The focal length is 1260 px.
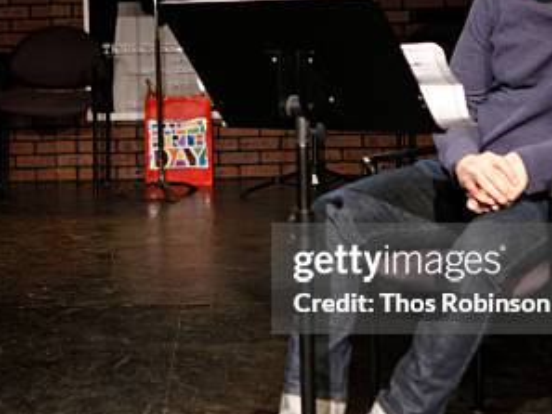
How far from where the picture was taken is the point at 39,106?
6573mm

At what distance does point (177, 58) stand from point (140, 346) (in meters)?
3.76

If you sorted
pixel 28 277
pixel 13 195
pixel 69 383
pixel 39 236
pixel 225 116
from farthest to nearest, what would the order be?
pixel 13 195, pixel 39 236, pixel 28 277, pixel 69 383, pixel 225 116

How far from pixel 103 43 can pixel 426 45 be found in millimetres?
4956

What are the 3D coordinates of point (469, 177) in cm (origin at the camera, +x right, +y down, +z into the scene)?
(40, -6, 267)

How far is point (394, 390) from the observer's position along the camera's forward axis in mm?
2499

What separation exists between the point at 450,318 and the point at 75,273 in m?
2.33

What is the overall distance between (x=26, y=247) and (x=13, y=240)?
0.65 ft

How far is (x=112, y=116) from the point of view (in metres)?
7.20

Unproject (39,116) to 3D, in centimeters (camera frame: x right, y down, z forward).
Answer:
(-126, -48, 663)

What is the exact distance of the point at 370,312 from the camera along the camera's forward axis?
2.82 m

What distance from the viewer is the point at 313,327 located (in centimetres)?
235

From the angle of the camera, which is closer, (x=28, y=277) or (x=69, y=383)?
(x=69, y=383)

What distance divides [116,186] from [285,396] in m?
4.43

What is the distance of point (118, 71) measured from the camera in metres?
7.16

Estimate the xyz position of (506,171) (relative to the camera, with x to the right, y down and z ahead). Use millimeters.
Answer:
(471, -73, 2634)

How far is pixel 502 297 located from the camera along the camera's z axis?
2541 millimetres

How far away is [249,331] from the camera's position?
3737 millimetres

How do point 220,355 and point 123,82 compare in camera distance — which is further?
point 123,82

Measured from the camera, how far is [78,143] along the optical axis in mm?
7206

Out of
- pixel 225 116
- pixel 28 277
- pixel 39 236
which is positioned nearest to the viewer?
pixel 225 116

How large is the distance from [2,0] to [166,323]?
3.84 meters
